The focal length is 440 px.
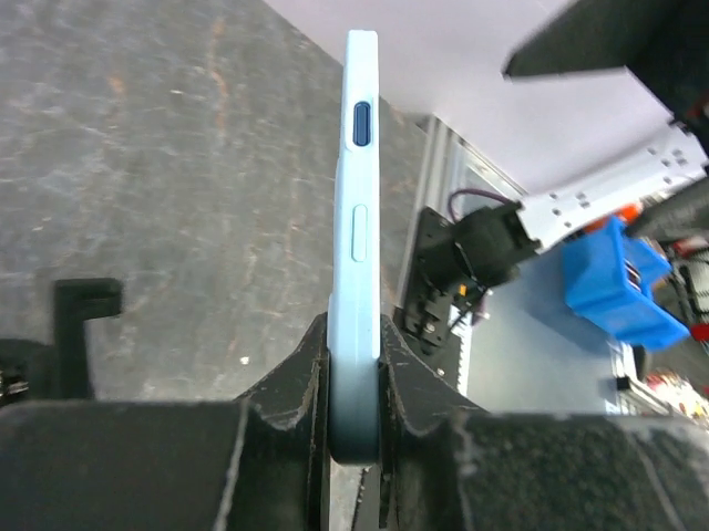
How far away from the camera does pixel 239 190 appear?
0.453 metres

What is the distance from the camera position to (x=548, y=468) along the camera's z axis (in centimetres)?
3.1

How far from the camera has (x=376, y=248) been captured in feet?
0.379

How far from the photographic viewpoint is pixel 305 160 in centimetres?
52.5

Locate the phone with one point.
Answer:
[357, 210]

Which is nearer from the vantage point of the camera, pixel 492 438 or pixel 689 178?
pixel 492 438

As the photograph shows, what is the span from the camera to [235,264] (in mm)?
420

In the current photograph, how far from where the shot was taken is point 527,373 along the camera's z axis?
63.3 cm

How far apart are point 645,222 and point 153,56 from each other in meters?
0.481

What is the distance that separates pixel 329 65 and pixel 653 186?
1.443 ft

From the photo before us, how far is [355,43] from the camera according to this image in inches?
5.88

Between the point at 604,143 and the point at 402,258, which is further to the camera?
the point at 604,143

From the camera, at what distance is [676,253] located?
3501 mm

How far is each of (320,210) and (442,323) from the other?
207mm

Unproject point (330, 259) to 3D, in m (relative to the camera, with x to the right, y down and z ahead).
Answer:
(-0.034, -0.009, 0.493)

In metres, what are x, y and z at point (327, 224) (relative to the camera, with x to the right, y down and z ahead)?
(-0.039, -0.050, 0.510)

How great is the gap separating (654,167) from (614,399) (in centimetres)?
47.8

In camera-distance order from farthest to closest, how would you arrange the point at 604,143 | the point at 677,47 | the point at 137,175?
the point at 604,143
the point at 137,175
the point at 677,47
